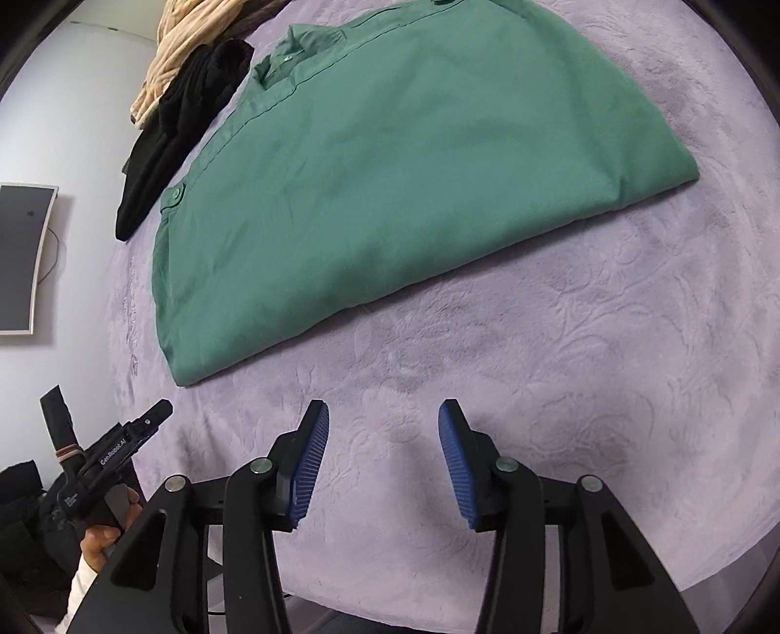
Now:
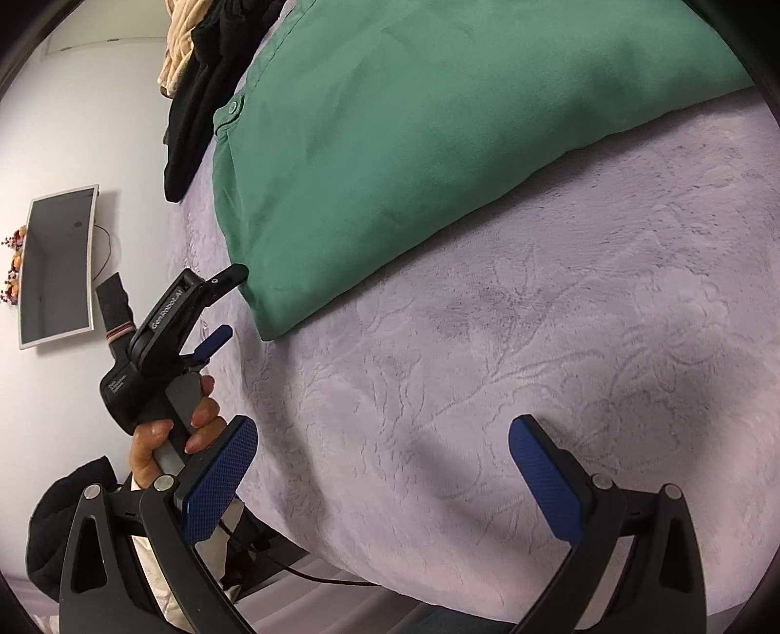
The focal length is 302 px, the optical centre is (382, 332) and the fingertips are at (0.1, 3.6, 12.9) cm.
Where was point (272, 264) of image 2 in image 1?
[186, 336]
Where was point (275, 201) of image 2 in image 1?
[192, 292]
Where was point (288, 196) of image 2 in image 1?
[200, 292]
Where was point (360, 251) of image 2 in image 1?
[243, 342]
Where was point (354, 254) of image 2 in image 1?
[239, 344]
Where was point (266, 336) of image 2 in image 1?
[180, 383]
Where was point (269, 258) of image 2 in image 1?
[184, 332]
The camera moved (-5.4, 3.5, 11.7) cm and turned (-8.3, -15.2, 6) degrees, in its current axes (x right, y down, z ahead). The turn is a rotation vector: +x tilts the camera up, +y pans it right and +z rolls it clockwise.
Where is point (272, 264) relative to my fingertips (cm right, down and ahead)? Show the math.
In image 1: (186, 336)
Lens distortion: too large to triangulate
Estimated depth ≈ 22.0 cm
Right of the camera ≈ -8.6 cm
Down from the camera ≈ -5.3 cm
Offset = (right, down, depth) - fingertips = (-8.6, -5.3, 22.0) - (0.1, 3.6, 12.9) = (-8.7, -8.9, 9.1) cm
Between the fingers? no
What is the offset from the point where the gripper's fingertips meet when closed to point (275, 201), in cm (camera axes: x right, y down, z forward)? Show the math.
In image 1: (192, 292)
Lens distortion: too large to triangulate
Estimated depth ≈ 21.7 cm
Right of the camera ≈ -8.7 cm
Down from the camera ≈ -10.6 cm
Offset = (right, down, depth) - fingertips = (-8.7, -10.6, 21.7) - (0.1, 3.6, 12.9) = (-8.8, -14.2, 8.8) cm
Between the fingers? no
